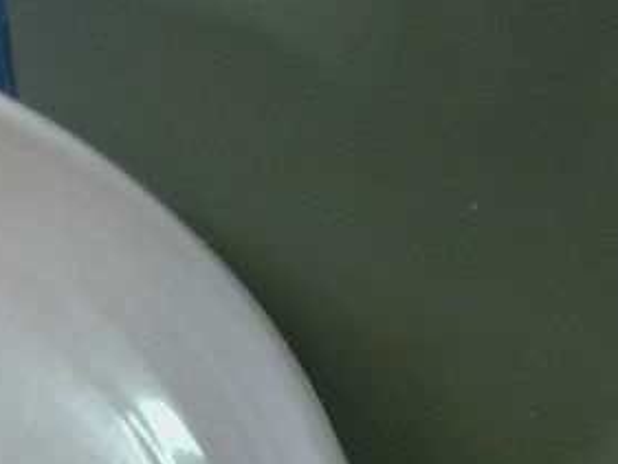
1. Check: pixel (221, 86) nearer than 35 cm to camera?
Yes.
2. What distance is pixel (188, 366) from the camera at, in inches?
7 in.
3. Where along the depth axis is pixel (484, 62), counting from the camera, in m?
0.18 m.
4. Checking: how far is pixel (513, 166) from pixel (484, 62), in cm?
2 cm.
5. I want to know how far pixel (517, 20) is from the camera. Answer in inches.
7 in.
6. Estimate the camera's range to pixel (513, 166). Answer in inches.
7 in.
